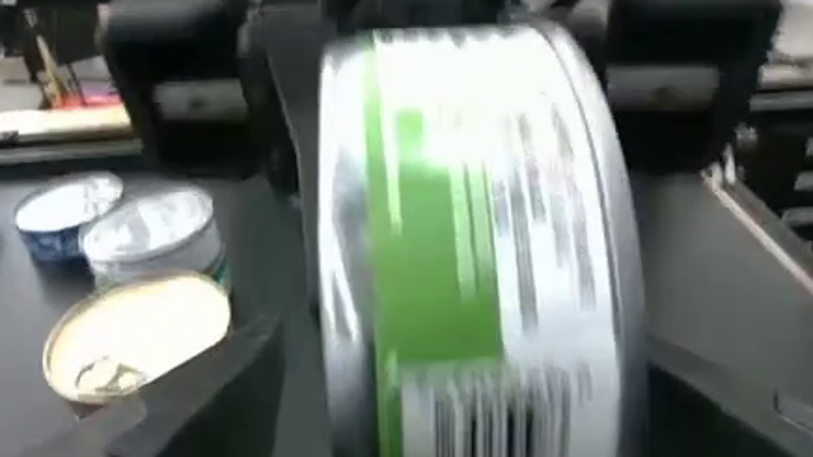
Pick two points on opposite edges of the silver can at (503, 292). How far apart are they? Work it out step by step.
True size ≈ 4.0 cm
Opposite edges: (319, 301), (642, 287)
Size in the image = sqrt((642 - 319)^2 + (301 - 287)^2) = 323 px
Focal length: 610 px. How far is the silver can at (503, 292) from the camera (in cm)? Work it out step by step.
Distance from the camera = focal length * true size / size in the image = 610 * 4.0 / 323 = 7.6 cm
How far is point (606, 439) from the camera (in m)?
0.074
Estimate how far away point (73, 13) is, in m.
1.045
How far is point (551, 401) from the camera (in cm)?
7.3
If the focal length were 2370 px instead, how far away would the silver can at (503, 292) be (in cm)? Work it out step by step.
Distance from the camera = focal length * true size / size in the image = 2370 * 4.0 / 323 = 29.3 cm
